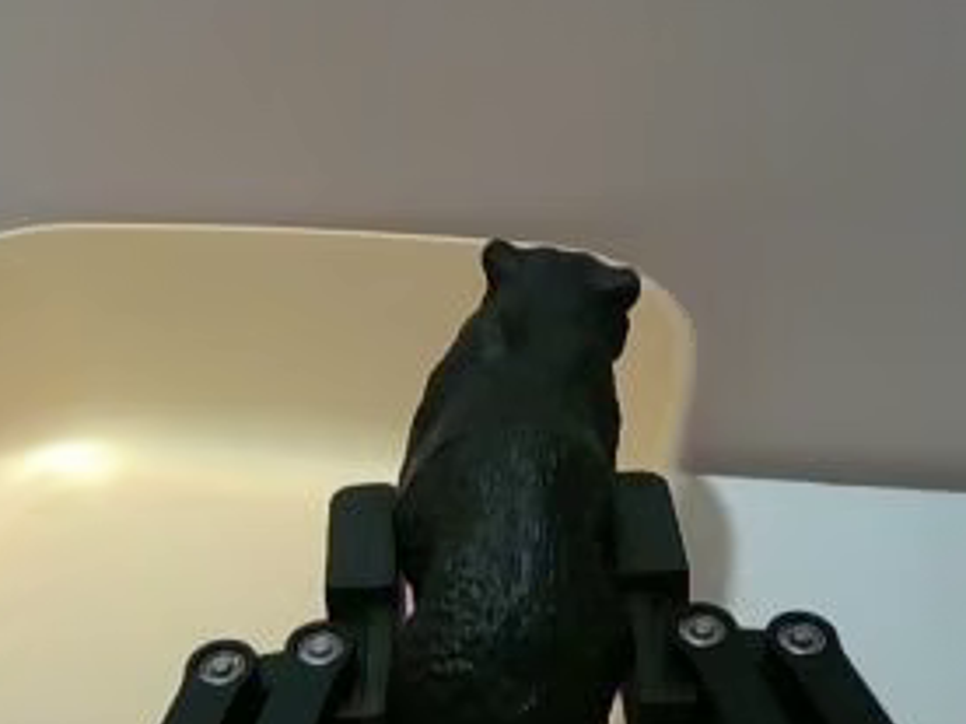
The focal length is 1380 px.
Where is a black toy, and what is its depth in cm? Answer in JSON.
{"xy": [540, 358], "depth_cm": 17.2}
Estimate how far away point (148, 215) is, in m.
0.413
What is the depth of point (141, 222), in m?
0.416
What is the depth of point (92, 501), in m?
0.428
